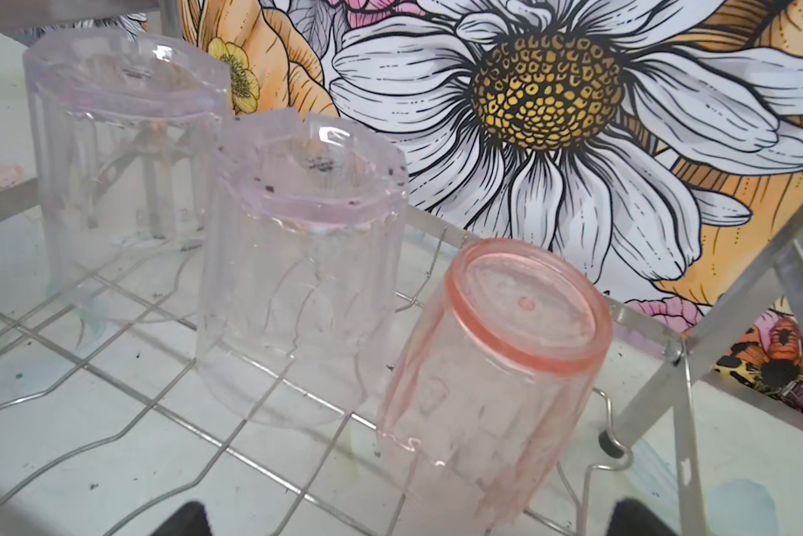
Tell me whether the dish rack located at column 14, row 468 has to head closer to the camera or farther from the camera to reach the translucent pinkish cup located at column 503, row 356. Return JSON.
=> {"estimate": "closer"}
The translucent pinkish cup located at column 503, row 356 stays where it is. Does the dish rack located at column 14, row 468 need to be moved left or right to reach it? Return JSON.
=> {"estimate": "right"}
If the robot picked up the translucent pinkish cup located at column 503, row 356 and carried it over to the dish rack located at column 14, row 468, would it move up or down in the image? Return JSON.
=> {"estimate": "down"}
